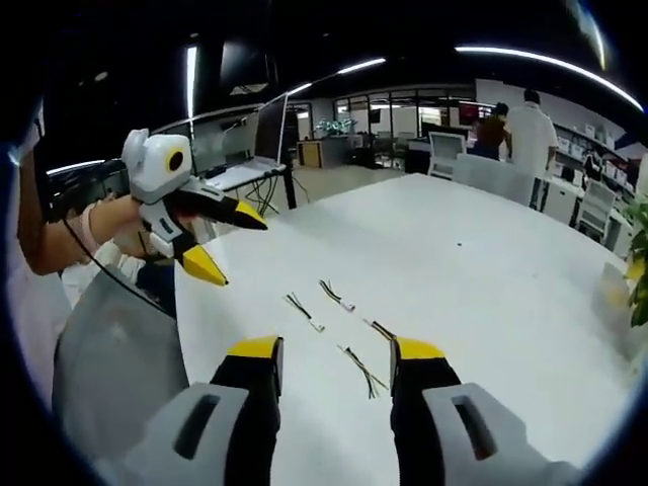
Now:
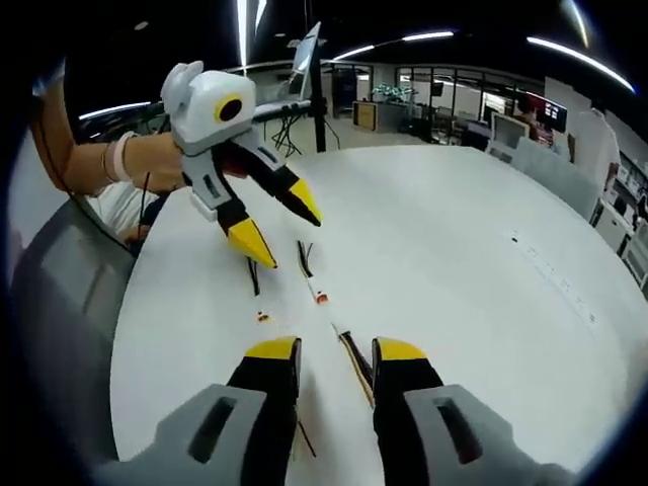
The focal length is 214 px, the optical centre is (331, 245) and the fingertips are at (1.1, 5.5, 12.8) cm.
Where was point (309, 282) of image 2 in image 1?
[341, 303]
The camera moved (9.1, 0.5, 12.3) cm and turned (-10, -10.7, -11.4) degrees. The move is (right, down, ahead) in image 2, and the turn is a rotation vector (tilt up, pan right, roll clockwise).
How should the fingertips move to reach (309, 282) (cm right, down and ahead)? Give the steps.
Match in image 1: (341, 303)
Lens distortion: small
With the camera's turn undone = (341, 303) rotated by (10, 10.7, 11.4) degrees = (373, 270)
Shift in x = 373 - 309 = 64 px
Pixels from centre = 373 - 331 = 42 px
Depth = (focal length * move right - pixels from centre * move ahead) / shift = (214 * 9.1 - 42 * 12.3) / 64 = (1947.4 - 516.6) / 64 = 1430.8 / 64 = 22.4 cm
Right of the camera = (x - centre x) * depth / focal length = (309 - 331) * 22.4 / 214 = -2.3 cm
Down from the camera = (y - centre y) * depth / focal length = (282 - 245) * 22.4 / 214 = 3.9 cm
Offset = (right, down, depth) - fingertips = (-2.3, 3.9, 22.4) - (1.1, 5.5, 12.8) = (-3.4, -1.6, 9.6) cm
Would the fingertips close on that exact spot? no
